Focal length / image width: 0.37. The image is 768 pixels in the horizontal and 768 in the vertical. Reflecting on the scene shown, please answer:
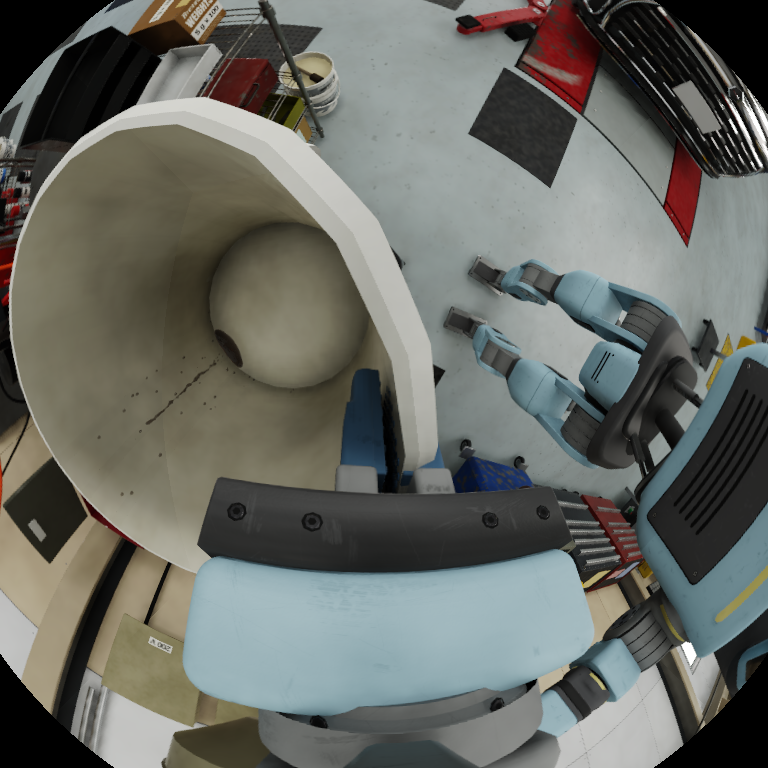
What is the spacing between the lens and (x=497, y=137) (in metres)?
1.003

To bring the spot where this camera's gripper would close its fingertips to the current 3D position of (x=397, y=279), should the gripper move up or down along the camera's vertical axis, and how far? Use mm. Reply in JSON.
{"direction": "up", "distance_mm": 32}

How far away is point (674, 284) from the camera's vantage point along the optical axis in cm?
134.5

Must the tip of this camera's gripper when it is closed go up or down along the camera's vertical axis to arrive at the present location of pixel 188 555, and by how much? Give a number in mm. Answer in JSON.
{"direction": "down", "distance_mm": 106}

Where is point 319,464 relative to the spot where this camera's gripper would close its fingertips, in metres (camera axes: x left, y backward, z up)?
(0.045, -0.066, -0.050)

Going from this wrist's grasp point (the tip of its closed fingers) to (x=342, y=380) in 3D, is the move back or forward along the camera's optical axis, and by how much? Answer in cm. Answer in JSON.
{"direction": "forward", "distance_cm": 15.8}

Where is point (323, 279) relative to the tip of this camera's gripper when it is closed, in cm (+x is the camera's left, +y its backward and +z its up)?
(5.9, -14.0, 11.5)

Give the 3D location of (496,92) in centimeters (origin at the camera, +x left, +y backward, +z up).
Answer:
(-61.5, -86.0, 159.4)

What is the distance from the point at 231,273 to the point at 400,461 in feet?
0.941

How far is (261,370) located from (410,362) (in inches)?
11.50

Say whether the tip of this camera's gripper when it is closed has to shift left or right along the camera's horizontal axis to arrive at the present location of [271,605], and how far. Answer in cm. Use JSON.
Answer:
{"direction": "left", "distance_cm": 1.9}

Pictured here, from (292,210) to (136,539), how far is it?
25.5 cm

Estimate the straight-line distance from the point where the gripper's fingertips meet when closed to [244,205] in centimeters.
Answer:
17.3

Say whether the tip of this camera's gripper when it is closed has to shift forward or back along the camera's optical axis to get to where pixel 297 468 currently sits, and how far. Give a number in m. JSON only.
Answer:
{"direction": "forward", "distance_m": 0.075}

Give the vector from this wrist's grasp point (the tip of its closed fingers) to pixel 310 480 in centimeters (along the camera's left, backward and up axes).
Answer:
(5.0, -5.8, -6.0)

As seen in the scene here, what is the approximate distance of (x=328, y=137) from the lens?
3.277ft

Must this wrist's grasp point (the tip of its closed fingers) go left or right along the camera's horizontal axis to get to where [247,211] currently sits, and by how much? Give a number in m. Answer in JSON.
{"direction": "left", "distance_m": 0.108}

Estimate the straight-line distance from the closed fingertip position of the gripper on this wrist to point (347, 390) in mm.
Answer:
130

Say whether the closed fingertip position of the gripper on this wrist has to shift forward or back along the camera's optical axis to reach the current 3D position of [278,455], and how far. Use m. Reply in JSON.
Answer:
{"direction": "forward", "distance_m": 0.095}

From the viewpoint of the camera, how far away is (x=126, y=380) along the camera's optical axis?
162mm
